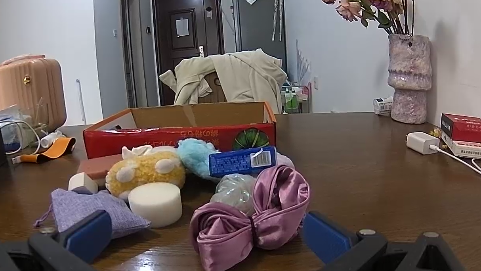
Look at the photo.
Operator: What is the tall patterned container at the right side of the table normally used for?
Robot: It is a vase, normally used for holding flowers.
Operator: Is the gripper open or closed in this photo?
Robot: It is open.
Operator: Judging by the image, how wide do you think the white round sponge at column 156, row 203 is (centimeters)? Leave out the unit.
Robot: 5.6
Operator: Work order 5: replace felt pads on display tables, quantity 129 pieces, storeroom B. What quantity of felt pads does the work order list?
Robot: 129 pieces
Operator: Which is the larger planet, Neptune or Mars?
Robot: Neptune is larger than Mars.
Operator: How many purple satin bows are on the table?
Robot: There is one purple satin bow.
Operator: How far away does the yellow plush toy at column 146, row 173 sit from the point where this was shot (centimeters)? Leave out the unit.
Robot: 36.4
